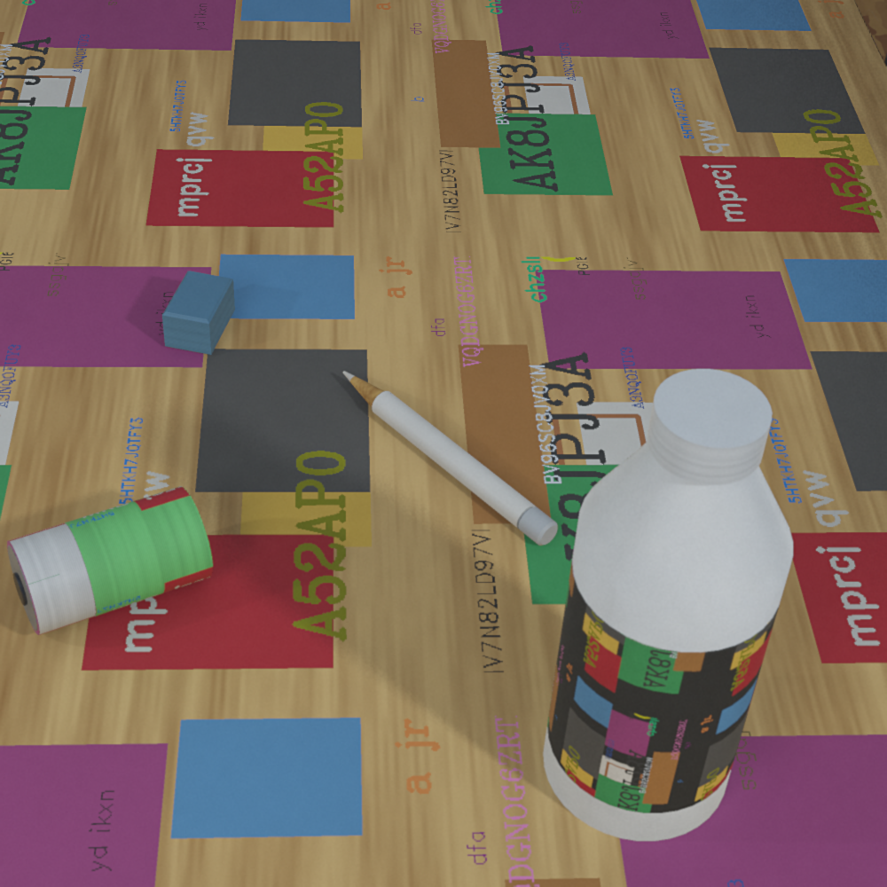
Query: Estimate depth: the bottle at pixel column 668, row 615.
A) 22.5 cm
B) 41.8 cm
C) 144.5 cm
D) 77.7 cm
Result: B
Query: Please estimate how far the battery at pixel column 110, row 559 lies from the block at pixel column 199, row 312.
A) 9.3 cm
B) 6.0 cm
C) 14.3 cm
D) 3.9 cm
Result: C
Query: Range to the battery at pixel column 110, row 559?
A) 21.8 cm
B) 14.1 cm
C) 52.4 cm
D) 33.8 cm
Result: C
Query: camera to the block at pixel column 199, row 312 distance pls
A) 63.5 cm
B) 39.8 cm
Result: A
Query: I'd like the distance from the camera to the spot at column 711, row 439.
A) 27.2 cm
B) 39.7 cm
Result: B
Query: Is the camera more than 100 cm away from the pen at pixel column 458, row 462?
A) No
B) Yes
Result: A
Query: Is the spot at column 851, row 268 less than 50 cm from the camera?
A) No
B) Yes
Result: A
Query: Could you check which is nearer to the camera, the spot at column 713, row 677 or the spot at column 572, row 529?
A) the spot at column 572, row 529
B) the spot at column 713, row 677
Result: B
